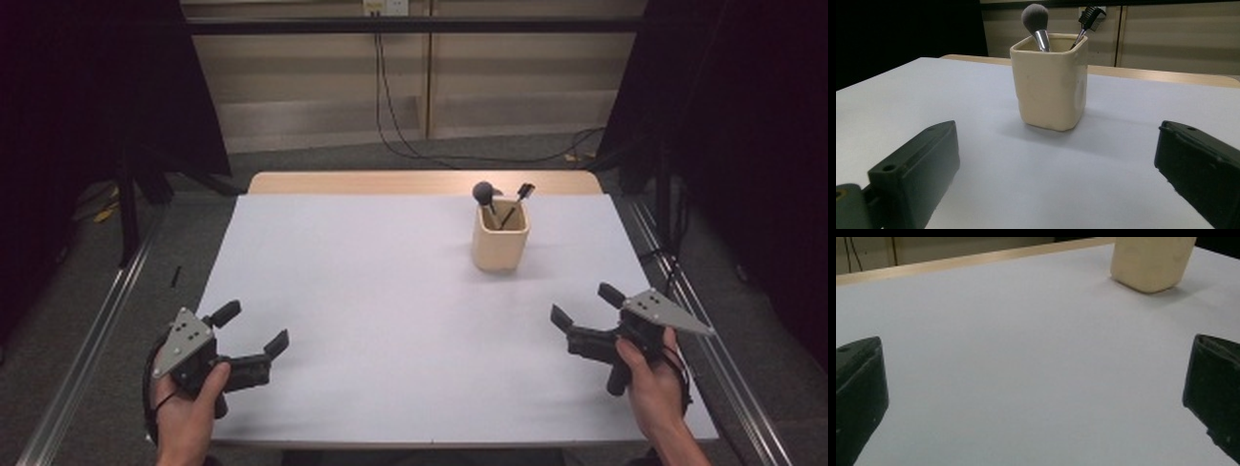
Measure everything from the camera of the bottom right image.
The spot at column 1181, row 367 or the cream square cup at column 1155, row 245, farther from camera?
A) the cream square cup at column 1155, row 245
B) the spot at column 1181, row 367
A) the cream square cup at column 1155, row 245
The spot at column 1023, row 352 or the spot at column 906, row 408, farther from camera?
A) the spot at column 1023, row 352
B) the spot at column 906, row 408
A) the spot at column 1023, row 352
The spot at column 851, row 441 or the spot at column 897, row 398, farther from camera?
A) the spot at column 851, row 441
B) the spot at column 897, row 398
B) the spot at column 897, row 398
